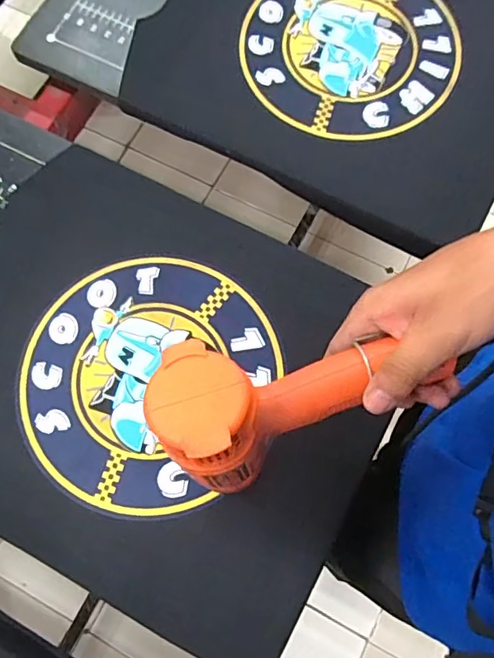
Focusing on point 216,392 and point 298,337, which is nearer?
point 216,392

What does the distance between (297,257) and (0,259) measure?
328 millimetres

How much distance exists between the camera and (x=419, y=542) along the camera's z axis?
18.51 inches

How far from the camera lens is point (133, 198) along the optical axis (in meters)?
0.575

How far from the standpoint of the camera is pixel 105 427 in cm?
49.3

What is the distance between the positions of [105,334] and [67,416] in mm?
93

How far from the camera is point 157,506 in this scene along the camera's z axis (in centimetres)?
46.9

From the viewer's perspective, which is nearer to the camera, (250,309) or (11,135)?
(250,309)

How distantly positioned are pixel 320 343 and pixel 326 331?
13mm

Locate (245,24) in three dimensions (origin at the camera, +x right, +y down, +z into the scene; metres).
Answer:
(-0.005, -0.379, 0.685)

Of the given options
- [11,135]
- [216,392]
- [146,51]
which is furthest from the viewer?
[146,51]

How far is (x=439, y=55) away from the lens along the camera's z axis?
677 millimetres

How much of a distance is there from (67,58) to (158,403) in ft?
1.814

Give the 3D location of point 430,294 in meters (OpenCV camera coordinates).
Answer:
(0.099, -0.017, 0.290)

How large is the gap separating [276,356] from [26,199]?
13.09 inches

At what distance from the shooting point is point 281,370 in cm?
52.2

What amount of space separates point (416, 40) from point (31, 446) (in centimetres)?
66.2

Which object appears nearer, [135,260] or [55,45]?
[135,260]

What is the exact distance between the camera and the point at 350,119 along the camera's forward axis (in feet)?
2.097

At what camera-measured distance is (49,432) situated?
485mm

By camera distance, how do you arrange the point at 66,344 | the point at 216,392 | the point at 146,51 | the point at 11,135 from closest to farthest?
the point at 216,392, the point at 66,344, the point at 11,135, the point at 146,51

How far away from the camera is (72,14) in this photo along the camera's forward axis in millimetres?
674

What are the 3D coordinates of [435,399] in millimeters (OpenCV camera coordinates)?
(115, 45, 321)
